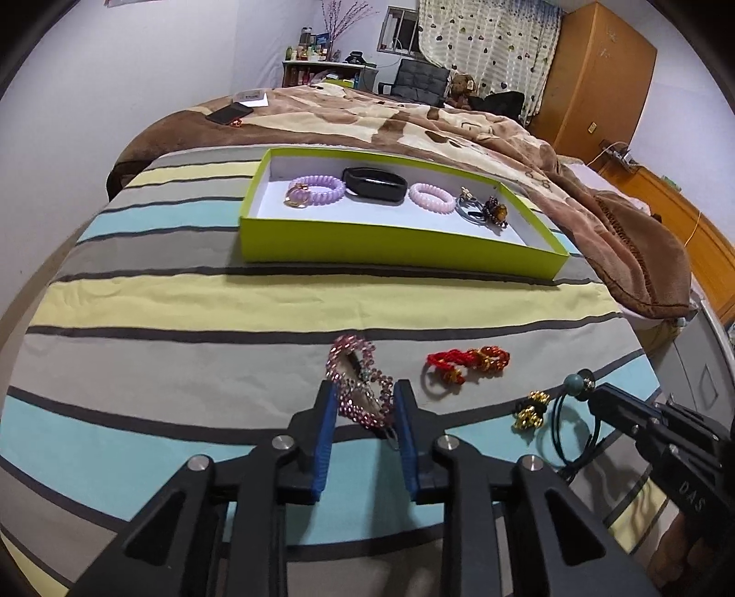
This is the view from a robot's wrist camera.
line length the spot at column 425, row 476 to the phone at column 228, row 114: 90.5 cm
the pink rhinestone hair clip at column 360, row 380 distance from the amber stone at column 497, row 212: 23.7 cm
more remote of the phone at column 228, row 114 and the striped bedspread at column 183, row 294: the phone
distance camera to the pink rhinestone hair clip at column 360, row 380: 13.1 cm
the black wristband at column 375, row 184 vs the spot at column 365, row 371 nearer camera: the spot at column 365, row 371
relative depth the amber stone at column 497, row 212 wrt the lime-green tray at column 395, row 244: 8.3 cm
